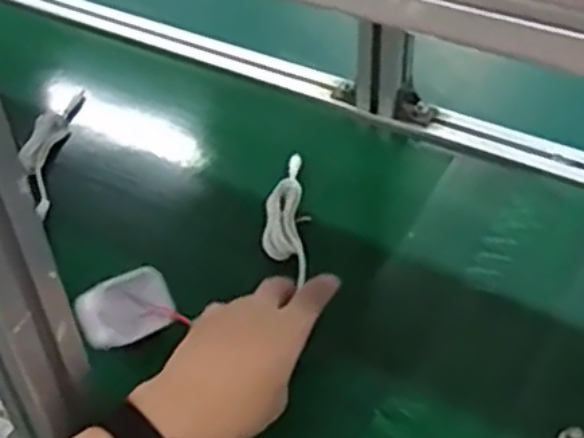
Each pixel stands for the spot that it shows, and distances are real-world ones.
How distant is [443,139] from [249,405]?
1.253ft

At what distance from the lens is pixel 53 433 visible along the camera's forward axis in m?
0.44

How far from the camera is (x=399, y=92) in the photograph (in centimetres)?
76.3

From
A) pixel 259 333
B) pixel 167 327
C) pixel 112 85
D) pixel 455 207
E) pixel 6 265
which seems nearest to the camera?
pixel 6 265

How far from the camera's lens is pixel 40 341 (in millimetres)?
409

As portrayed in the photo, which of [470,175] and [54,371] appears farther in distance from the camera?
[470,175]

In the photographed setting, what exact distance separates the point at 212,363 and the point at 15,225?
0.547 ft

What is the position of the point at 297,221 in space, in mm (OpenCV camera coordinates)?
(4, 2, 673)

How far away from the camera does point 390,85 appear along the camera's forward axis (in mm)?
751

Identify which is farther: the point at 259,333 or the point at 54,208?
the point at 54,208

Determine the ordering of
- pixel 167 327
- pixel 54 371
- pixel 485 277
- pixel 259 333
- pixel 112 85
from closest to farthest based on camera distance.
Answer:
pixel 54 371 < pixel 259 333 < pixel 167 327 < pixel 485 277 < pixel 112 85

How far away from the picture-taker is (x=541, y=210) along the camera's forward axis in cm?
69.9

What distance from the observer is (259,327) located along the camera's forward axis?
20.00 inches

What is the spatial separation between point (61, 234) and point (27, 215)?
0.36 m

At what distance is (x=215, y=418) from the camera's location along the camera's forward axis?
45.7 centimetres

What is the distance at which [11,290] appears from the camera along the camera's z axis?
15.01 inches

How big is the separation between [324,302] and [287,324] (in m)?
0.04

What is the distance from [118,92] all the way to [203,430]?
46.6 centimetres

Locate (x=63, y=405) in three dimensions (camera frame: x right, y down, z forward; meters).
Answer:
(-0.127, 0.103, 0.443)

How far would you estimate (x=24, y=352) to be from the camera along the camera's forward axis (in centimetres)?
40.3

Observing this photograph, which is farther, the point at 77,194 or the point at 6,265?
the point at 77,194

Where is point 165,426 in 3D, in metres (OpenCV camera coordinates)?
(-0.069, 0.113, 0.439)

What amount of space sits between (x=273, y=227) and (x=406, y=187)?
0.503ft
